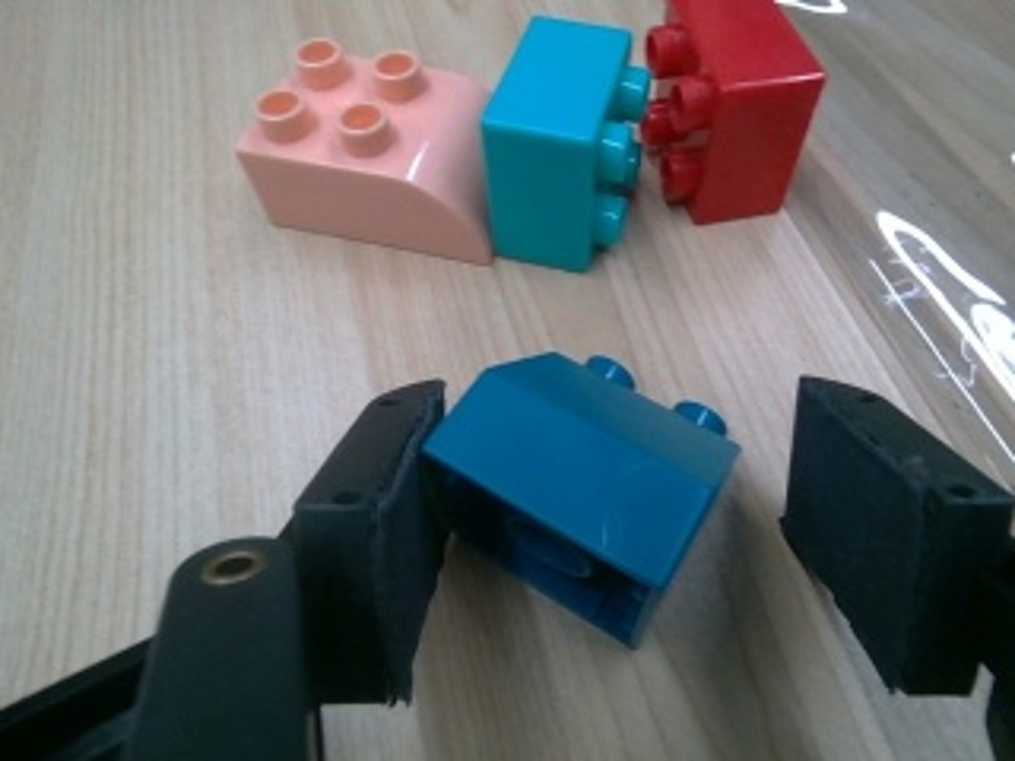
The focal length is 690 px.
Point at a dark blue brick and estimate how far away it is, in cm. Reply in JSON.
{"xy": [582, 483], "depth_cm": 7.3}
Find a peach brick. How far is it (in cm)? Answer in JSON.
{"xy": [356, 150], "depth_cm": 12.2}
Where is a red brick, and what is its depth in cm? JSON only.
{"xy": [740, 109], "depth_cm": 11.7}
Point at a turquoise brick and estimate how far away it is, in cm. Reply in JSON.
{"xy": [559, 144], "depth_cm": 10.8}
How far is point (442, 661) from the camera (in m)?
0.098
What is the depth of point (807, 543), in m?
0.096
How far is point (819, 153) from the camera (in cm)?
15.1
